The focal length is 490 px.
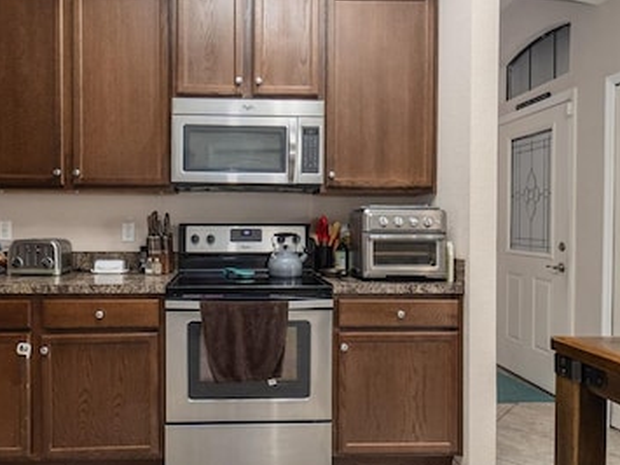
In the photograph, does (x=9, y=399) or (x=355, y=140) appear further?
(x=355, y=140)

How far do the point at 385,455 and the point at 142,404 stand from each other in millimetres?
1148

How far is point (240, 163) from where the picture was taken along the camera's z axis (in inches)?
96.3

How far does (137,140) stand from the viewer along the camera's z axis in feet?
7.93

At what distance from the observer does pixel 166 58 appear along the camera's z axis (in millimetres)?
2440

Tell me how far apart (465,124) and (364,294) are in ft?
3.01

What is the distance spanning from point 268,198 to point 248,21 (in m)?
0.94

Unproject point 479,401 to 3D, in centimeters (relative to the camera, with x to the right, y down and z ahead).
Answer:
(76, 77, 233)

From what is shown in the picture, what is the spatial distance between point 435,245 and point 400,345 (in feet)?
1.66

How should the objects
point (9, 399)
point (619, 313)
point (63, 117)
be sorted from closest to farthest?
point (9, 399) < point (63, 117) < point (619, 313)

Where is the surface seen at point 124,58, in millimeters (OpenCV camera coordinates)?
(-949, -882, 2405)

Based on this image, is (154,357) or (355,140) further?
(355,140)

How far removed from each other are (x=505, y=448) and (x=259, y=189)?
190cm

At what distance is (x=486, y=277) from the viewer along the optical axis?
238 cm

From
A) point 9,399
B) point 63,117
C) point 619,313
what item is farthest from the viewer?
point 619,313

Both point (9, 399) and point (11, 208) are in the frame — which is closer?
point (9, 399)

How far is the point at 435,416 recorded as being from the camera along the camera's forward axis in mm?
2331

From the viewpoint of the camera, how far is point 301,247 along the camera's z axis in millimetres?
2738

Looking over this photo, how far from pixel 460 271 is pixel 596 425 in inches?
44.2

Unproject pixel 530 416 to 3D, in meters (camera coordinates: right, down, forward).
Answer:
(1.33, 1.15, 3.20)

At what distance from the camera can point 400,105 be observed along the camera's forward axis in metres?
2.65

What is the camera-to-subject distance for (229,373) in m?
2.07

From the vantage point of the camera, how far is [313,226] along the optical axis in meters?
2.81
